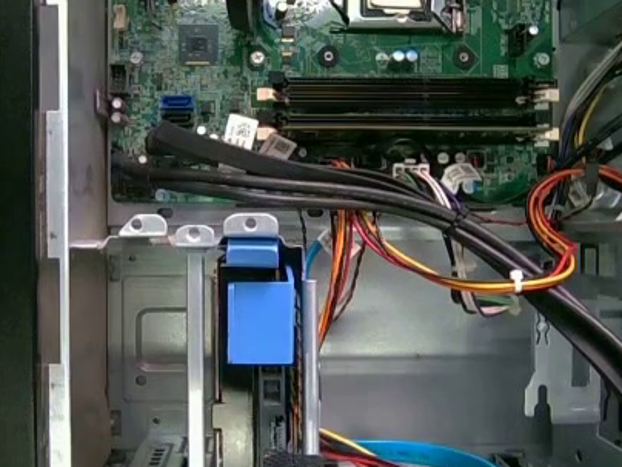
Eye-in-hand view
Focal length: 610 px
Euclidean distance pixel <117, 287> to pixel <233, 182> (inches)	5
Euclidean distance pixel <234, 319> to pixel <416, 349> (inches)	7
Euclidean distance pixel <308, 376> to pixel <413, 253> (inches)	7
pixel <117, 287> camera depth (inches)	13
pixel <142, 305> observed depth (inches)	13
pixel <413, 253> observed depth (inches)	14
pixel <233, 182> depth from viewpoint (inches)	10
